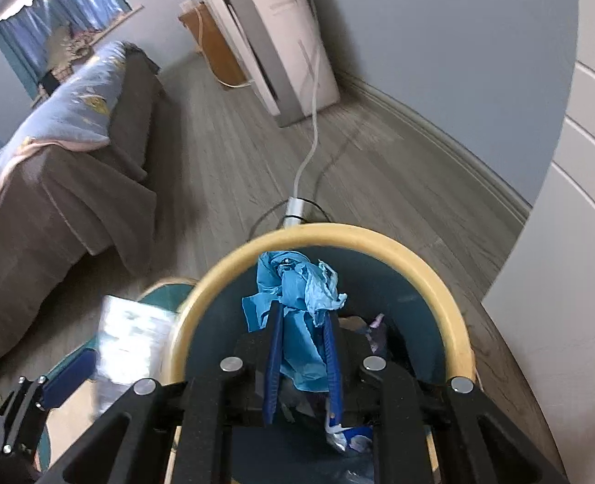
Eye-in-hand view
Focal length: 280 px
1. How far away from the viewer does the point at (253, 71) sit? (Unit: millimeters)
706 millimeters
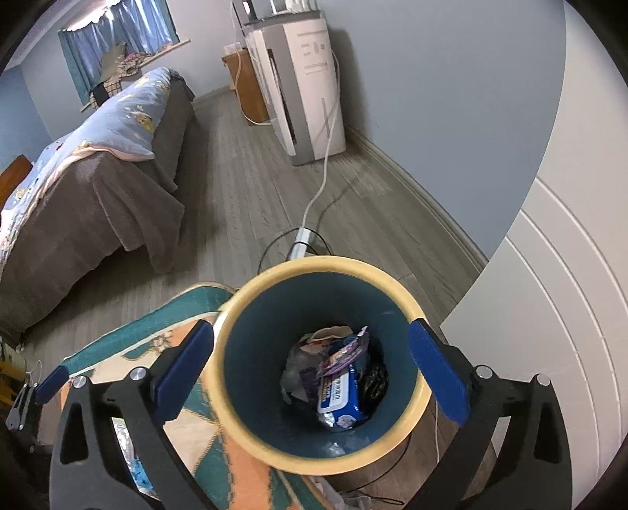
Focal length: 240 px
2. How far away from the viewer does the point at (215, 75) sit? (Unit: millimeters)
2105 millimeters
